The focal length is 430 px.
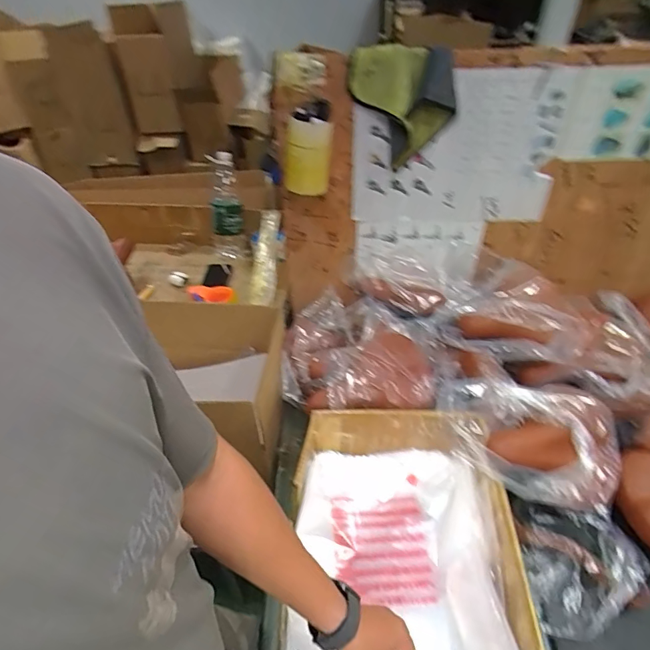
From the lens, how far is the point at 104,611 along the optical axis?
0.204 meters

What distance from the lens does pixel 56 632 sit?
18.1 centimetres

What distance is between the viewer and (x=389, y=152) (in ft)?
2.843

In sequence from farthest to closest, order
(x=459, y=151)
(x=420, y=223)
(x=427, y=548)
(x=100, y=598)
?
(x=420, y=223) > (x=459, y=151) > (x=427, y=548) > (x=100, y=598)

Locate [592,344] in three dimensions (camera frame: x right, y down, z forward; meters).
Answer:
(0.523, 0.038, 0.837)

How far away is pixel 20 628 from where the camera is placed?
165 mm

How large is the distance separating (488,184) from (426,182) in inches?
5.22

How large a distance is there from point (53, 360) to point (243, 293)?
1.040 m

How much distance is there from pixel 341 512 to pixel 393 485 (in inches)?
4.41

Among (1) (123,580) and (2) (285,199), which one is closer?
(1) (123,580)

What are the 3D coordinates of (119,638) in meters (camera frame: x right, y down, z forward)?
(-0.103, 0.157, 0.215)

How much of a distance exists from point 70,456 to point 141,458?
0.049m

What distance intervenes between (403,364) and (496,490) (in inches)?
10.46

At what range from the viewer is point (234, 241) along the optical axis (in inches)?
54.28

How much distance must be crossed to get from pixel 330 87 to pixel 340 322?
48.6cm

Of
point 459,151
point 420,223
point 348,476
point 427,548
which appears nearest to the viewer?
point 427,548

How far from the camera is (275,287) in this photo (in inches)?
47.69

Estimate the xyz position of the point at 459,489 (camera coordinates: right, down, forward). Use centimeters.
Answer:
(24.0, 29.3, 76.4)

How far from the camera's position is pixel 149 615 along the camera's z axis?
0.232 m

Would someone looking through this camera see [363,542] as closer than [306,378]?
Yes

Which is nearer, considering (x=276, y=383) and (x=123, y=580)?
(x=123, y=580)

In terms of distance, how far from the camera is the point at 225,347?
1.052 metres

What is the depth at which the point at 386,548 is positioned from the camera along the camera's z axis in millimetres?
705
